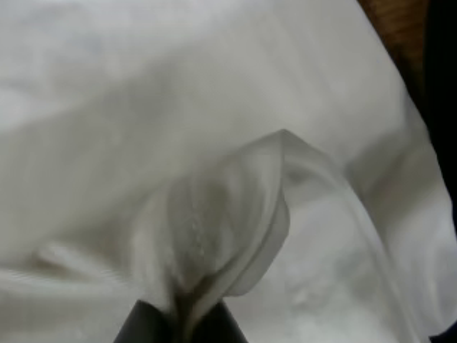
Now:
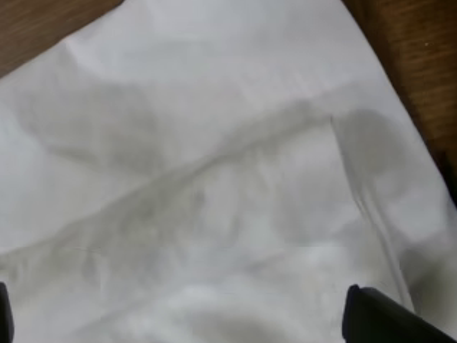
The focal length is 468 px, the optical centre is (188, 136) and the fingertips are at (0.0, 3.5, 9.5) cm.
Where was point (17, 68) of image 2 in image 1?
out of view
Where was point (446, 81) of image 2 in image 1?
out of view
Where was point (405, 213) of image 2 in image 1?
[364, 111]
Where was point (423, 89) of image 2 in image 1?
out of view
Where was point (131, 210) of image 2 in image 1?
[78, 136]
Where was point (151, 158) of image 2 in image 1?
[96, 77]
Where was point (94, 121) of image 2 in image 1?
[33, 46]
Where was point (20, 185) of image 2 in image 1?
out of view
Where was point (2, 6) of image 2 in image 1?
out of view
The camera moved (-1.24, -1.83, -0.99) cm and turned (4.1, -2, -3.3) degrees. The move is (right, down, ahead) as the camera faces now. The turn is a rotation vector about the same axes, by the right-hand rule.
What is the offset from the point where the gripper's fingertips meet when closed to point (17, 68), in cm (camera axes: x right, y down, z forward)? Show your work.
Match in image 1: out of view, so can't triangulate
Depth by eye ≈ 20.7 cm
Right of the camera = (x − centre x) × depth ÷ focal length = (17 − 188) × 20.7 ÷ 468 = -7.6 cm
Down from the camera = (y − centre y) × depth ÷ focal length = (68 − 136) × 20.7 ÷ 468 = -3.0 cm
Offset = (right, down, depth) − fingertips = (-7.6, -3.0, 20.7) − (0.0, 3.5, 9.5) = (-7.6, -6.5, 11.2) cm
Would closing now pinch that exact spot? no
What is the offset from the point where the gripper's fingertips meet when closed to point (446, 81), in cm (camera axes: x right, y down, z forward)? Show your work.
Match in image 1: out of view, so can't triangulate
Depth by eye ≈ 14.5 cm
Right of the camera = (x − centre x) × depth ÷ focal length = (446 − 188) × 14.5 ÷ 468 = 8.0 cm
Down from the camera = (y − centre y) × depth ÷ focal length = (81 − 136) × 14.5 ÷ 468 = -1.7 cm
Offset = (right, down, depth) − fingertips = (8.0, -1.7, 14.5) − (0.0, 3.5, 9.5) = (8.0, -5.2, 5.0) cm
Would closing now pinch that exact spot? no
